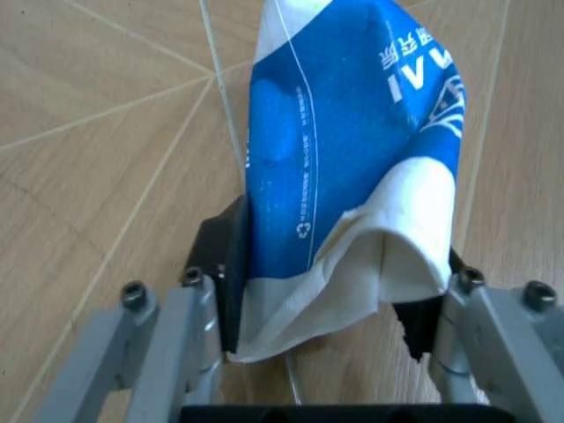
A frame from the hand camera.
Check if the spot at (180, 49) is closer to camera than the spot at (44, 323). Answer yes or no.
no
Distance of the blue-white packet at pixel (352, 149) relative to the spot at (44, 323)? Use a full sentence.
Measured point to point, the spot at (44, 323) and the blue-white packet at pixel (352, 149) are 14.0 cm apart.
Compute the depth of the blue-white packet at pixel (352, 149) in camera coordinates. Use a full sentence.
From where the picture was taken, the blue-white packet at pixel (352, 149) is about 11.8 cm away.
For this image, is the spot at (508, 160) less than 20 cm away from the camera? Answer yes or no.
yes
